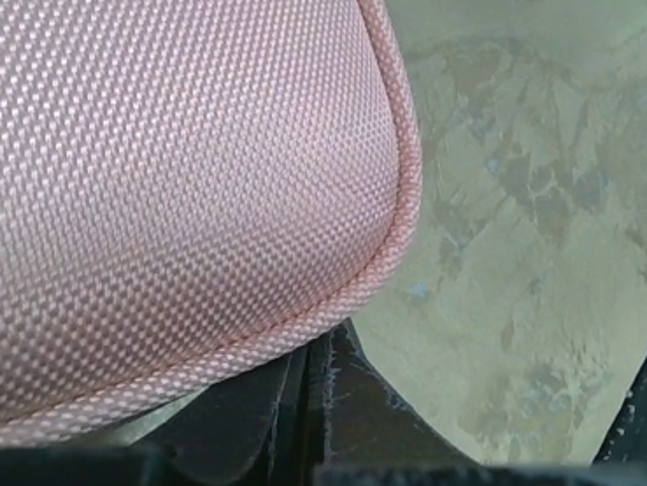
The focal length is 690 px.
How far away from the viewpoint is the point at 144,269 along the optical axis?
0.316ft

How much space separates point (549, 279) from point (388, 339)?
0.321 ft

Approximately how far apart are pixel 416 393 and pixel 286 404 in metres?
0.151

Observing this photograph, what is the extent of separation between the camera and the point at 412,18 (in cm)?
28.0

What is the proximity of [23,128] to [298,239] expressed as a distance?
0.042 m

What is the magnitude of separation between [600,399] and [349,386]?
23.5cm

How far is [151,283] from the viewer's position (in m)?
0.097

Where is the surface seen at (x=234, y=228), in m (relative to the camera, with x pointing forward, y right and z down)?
(0.102, -0.013, -0.002)

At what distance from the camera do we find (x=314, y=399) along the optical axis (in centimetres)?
9.3

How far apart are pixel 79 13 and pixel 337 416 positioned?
2.55 inches

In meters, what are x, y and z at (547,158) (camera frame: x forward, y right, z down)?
(0.314, 0.105, -0.039)

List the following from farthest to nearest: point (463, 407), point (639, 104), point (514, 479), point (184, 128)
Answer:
point (639, 104) → point (463, 407) → point (184, 128) → point (514, 479)

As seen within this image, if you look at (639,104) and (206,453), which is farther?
(639,104)

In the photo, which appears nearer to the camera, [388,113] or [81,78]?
[81,78]

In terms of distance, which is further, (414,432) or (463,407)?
(463,407)

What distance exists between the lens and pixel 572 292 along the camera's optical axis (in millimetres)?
301

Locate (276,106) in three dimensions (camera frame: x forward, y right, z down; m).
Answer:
(0.108, -0.008, -0.022)

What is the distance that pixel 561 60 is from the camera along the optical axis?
343 mm

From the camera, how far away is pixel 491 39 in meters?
0.310

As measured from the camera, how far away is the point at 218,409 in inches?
3.54

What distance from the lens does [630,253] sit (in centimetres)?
33.7

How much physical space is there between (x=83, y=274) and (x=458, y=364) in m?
0.181

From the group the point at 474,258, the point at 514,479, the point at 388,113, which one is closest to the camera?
the point at 514,479
